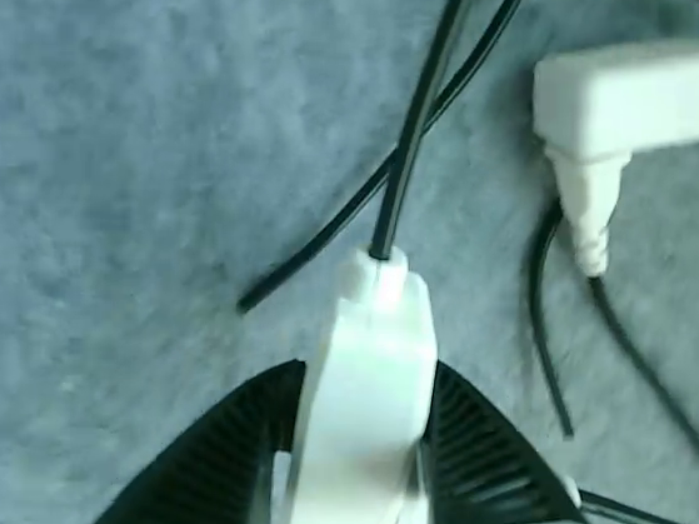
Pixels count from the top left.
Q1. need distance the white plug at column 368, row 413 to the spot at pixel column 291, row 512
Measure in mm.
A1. It's about 26mm.

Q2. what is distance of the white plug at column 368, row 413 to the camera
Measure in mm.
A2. Its depth is about 104mm.

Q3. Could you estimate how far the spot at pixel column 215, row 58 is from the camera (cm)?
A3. 14.2cm, roughly.

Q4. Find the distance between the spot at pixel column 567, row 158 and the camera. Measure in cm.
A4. 14.9cm, roughly.

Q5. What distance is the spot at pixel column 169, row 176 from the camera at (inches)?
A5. 5.8in or so.

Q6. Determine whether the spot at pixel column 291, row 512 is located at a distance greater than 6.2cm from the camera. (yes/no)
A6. yes

